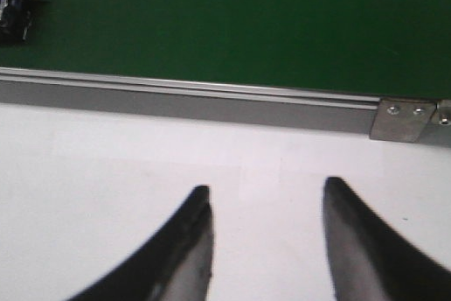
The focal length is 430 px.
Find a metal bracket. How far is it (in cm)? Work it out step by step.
Location: (401, 119)
Endpoints: (375, 118), (428, 122)
Size in pixels = √((428 - 375)² + (122 - 118)²) = 53 px
Actual size ≈ 3.4 cm
Distance = focal length × actual size / size in pixels = 430 × 3.4 / 53 = 27.6 cm
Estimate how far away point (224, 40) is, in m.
0.293
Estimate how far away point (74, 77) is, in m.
0.298
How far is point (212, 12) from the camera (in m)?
0.304
